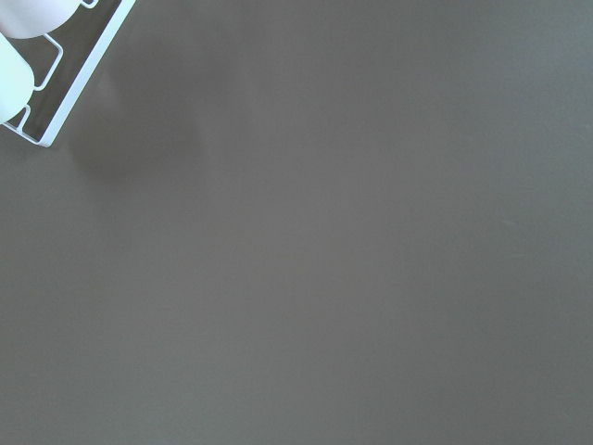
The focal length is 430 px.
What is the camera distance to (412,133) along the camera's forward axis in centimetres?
36.1

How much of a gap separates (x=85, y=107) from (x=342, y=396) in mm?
339

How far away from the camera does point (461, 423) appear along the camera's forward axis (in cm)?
35.3

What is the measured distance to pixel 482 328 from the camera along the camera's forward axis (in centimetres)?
35.3

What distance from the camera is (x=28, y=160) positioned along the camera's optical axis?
39.0cm

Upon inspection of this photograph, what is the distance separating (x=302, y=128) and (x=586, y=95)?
0.765ft

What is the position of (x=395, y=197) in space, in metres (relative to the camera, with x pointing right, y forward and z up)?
(0.082, 0.362, 0.024)

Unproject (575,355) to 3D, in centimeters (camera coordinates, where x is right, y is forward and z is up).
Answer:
(22.5, 34.7, -10.5)

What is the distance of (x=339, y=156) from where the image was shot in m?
0.366

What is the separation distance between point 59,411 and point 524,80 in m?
0.492

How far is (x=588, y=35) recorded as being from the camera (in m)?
0.351

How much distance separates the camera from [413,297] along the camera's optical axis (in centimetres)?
35.9

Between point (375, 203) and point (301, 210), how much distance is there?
6.3cm

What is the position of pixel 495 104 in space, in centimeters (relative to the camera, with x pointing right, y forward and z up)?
(16.4, 35.6, 10.0)

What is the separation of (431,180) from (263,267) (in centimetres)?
15.9

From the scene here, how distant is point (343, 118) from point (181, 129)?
14.2cm

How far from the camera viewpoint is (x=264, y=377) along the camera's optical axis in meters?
0.368

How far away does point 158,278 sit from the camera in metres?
0.378
